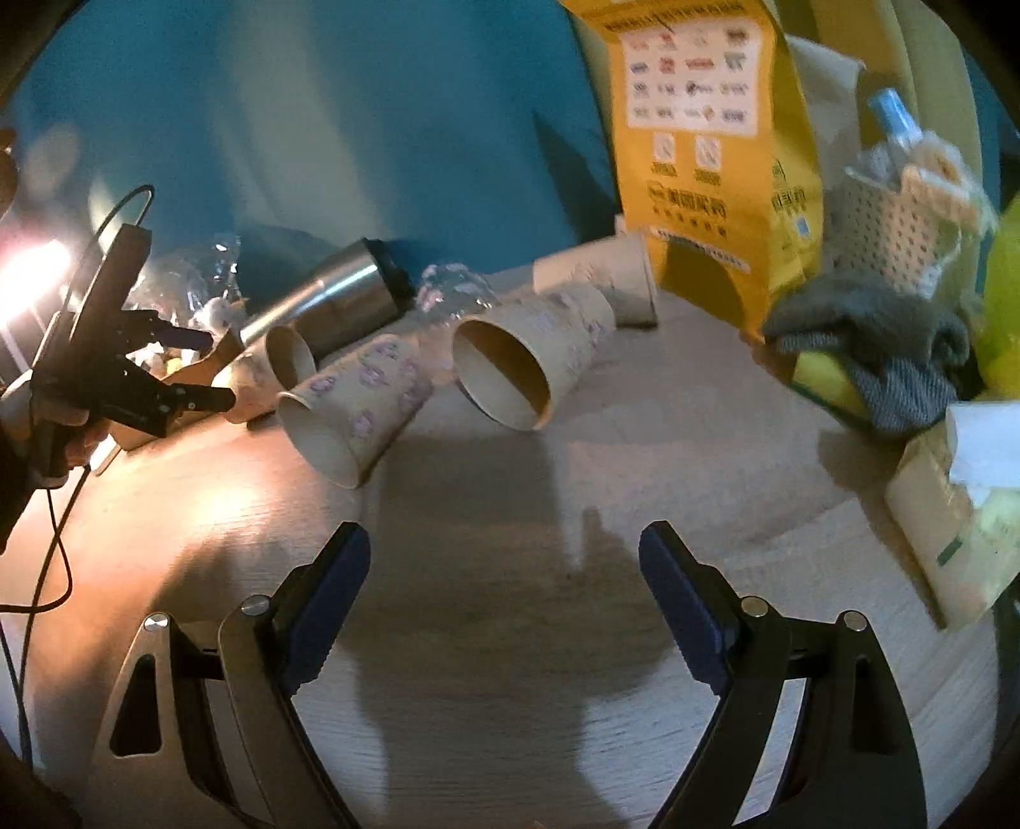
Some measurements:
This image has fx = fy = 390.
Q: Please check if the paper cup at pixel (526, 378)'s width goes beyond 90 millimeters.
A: no
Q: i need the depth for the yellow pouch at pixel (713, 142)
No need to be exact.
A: 170 millimeters
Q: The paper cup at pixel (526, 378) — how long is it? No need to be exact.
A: 92 millimeters
